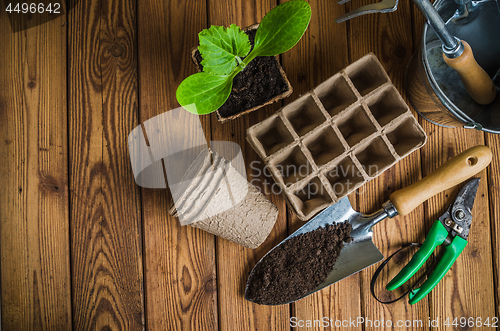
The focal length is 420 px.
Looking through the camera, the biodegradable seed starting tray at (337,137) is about 0.472 metres away.
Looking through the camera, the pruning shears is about 0.520 metres away.
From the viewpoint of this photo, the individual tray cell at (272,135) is 0.514 metres away.
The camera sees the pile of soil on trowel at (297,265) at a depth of 0.516 metres.
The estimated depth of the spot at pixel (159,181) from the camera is 0.528 metres.
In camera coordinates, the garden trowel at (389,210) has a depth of 0.513 metres.
